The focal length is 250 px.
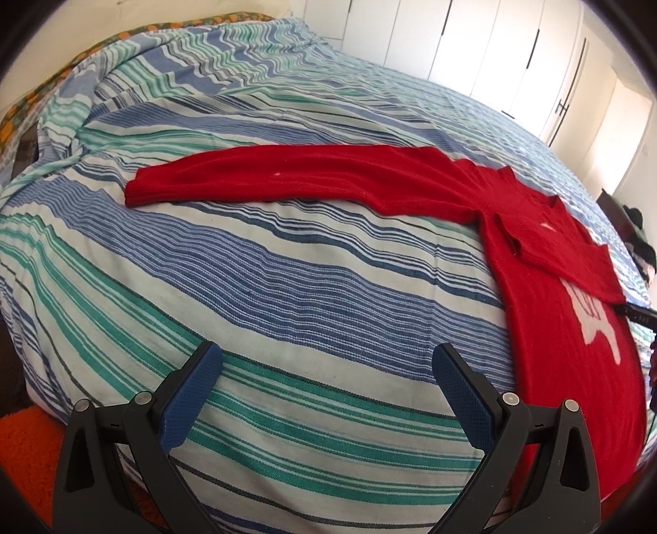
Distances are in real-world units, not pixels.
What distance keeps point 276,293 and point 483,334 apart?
0.129 meters

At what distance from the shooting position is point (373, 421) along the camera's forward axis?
9.7cm

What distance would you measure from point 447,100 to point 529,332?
102.7 centimetres

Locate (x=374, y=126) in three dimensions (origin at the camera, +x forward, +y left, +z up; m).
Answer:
(0.302, -0.067, 0.198)

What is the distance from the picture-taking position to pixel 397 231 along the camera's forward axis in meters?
0.185

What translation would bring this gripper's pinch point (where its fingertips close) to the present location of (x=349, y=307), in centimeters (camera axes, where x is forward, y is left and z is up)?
(0.1, -1.3, 1.6)

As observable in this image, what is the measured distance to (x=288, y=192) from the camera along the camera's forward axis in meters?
0.183

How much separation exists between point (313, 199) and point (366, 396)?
0.143m

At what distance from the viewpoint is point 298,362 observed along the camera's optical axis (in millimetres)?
109

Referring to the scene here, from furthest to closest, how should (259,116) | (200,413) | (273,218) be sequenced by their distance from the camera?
(259,116), (273,218), (200,413)

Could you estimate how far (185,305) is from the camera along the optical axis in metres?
0.114

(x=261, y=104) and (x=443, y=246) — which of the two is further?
(x=261, y=104)

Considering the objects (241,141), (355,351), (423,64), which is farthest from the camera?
(423,64)

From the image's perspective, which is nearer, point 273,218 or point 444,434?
point 444,434

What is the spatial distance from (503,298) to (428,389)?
9.8 centimetres

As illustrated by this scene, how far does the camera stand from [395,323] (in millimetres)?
131

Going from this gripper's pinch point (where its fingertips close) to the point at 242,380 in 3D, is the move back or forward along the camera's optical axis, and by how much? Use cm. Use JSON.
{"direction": "back", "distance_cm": 3.2}

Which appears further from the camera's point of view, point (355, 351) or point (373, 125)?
point (373, 125)

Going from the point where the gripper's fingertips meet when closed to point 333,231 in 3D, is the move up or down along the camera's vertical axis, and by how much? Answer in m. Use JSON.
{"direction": "up", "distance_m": 0.061}

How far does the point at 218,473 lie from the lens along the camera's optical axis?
71 millimetres

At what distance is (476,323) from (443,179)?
0.172m

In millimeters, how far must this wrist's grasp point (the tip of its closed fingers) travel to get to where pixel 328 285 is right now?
28

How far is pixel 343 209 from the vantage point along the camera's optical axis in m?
0.189

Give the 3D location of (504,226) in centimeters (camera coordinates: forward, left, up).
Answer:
(20.7, -18.2, 4.5)

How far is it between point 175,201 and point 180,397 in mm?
156

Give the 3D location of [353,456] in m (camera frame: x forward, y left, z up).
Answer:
(0.087, -0.012, -0.079)

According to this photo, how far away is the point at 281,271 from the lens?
0.140m
